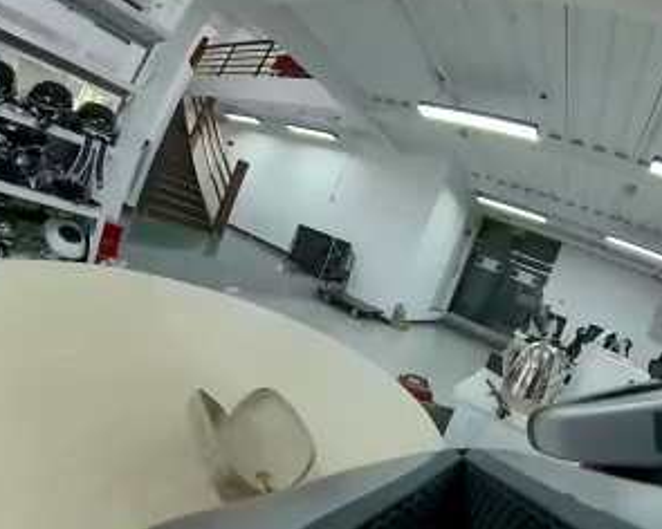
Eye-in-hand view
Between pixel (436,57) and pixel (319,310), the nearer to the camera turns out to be pixel (436,57).
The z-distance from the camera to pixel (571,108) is 236 centimetres.
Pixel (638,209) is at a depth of 316 centimetres.
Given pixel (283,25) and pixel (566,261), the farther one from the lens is pixel (566,261).
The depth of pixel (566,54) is 183 centimetres.
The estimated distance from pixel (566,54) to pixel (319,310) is 401 centimetres.
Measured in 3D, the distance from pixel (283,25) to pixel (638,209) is 478 centimetres.
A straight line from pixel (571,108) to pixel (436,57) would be 134 centimetres long.
